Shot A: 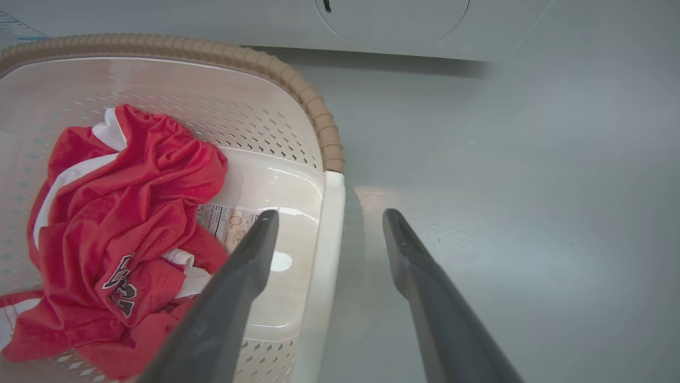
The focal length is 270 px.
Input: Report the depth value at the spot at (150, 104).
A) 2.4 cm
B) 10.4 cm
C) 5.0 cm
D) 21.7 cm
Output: D)
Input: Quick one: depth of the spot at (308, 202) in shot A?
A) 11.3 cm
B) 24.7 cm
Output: B)
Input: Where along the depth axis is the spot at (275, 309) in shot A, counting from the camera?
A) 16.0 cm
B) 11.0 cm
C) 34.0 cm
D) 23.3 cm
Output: D)
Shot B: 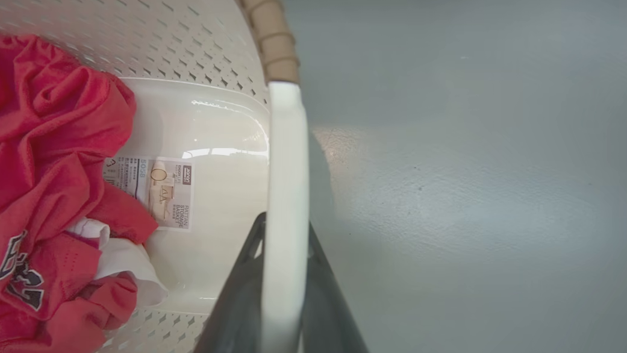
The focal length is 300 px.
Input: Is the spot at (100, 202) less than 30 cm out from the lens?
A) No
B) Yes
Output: B)
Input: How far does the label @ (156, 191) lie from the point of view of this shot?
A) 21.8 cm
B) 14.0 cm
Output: A)
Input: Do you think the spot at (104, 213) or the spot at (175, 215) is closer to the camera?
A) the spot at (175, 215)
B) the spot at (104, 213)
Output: B)
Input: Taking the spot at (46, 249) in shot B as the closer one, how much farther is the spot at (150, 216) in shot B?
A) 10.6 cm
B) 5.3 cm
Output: B)
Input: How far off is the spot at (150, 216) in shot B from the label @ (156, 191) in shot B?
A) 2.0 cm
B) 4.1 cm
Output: A)
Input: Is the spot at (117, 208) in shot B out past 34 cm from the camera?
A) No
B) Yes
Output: A)
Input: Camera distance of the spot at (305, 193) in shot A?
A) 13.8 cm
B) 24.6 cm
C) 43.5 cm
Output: B)
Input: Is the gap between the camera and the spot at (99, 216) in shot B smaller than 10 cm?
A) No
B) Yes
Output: A)
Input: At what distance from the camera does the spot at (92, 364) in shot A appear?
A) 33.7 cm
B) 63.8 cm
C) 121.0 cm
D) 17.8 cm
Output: D)
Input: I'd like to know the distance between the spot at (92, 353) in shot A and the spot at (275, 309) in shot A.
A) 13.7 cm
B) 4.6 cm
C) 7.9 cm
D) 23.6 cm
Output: A)
